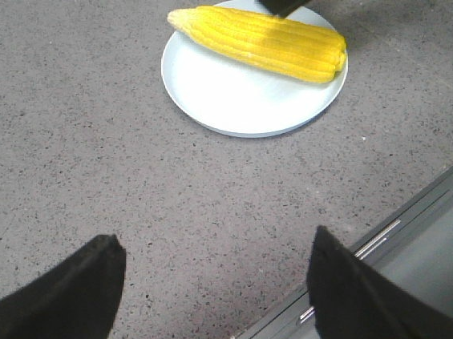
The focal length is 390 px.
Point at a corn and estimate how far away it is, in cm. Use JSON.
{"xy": [301, 51], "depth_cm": 36.5}
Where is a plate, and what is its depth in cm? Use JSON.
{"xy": [234, 98], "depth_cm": 39.1}
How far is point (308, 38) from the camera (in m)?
0.365
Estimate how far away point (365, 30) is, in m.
0.430
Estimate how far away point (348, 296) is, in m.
0.093
